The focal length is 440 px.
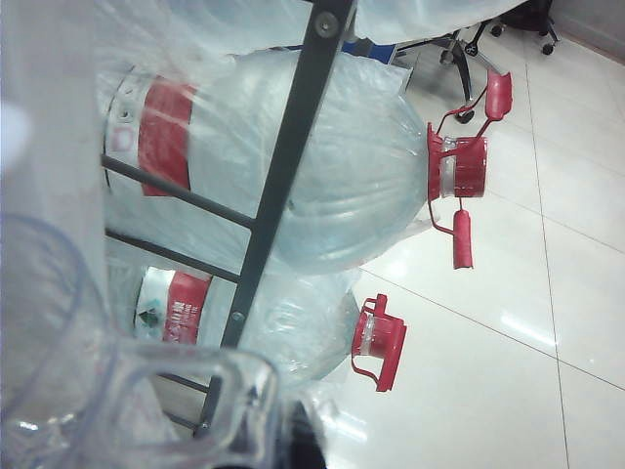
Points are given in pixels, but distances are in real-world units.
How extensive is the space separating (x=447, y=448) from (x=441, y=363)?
18.4 cm

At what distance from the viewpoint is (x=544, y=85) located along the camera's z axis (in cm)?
243.4

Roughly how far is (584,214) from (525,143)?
0.413 metres

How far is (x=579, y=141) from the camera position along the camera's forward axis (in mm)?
2069

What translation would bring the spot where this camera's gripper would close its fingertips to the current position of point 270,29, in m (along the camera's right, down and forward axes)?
(-0.029, -0.194, 0.242)

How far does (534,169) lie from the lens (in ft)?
5.732

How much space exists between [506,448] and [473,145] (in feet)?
2.430

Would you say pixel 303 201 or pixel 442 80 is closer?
pixel 303 201

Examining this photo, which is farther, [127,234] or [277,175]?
[127,234]

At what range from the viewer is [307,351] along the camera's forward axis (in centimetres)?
62.7

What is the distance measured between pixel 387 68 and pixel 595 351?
1082 millimetres

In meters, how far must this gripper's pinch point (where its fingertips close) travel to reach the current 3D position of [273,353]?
0.535

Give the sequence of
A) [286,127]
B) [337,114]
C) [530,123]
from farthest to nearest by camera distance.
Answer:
1. [530,123]
2. [337,114]
3. [286,127]

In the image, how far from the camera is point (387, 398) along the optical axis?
2.968ft

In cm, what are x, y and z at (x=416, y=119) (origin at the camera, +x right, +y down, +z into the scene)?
(9.5, -11.5, 44.2)

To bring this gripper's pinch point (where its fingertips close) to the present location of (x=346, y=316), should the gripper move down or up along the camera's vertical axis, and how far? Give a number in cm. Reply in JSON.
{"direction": "down", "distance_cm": 8.5}

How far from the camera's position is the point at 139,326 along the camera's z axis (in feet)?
2.152

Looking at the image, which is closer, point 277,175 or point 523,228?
point 277,175

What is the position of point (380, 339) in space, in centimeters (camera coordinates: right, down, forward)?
(8.9, 15.6, 66.4)

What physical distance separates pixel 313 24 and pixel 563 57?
10.754ft

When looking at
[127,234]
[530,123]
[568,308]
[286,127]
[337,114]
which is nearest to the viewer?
[286,127]

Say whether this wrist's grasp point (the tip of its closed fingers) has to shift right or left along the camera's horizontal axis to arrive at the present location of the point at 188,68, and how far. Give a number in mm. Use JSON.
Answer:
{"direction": "left", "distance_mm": 100}

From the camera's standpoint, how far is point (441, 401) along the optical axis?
3.078 ft

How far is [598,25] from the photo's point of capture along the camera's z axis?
10.302 ft

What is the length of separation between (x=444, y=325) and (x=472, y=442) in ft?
0.881

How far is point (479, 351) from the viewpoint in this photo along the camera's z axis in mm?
1056

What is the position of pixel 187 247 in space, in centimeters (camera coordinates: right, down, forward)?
(-14.5, 1.3, 48.3)
